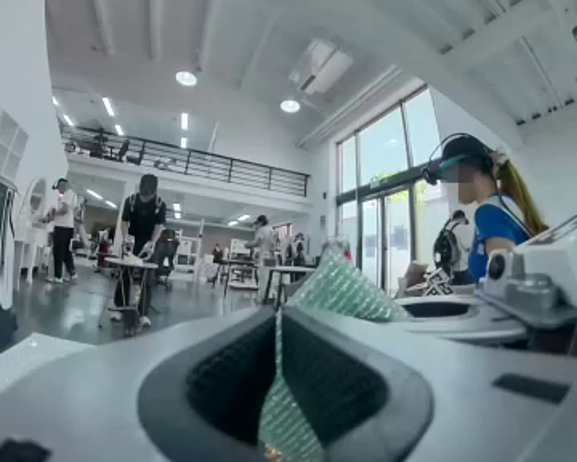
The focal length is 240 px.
Comparing how far point (x=324, y=74) and point (x=338, y=127) are from the camera, the farther is point (x=338, y=127).
The image puts point (x=202, y=40) at a depth of 423 centimeters.
Of point (x=217, y=98) and point (x=116, y=2), the one with the larger depth is point (x=217, y=98).
In terms of distance to the camera, between point (x=217, y=302) and point (x=454, y=47) the larger belongs to point (x=217, y=302).
